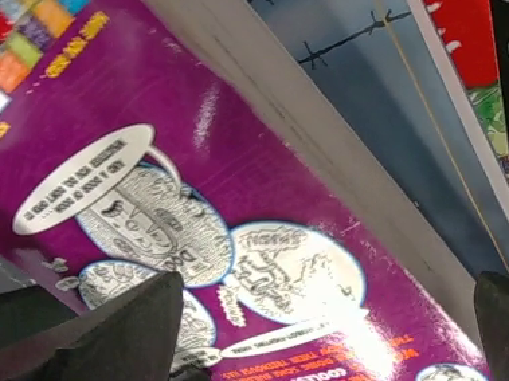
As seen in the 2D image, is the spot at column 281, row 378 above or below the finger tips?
below
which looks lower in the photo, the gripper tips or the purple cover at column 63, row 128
the gripper tips
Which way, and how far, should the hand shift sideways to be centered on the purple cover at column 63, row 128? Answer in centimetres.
6.7cm left
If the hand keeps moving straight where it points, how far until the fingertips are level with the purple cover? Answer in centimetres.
roughly 2.2cm
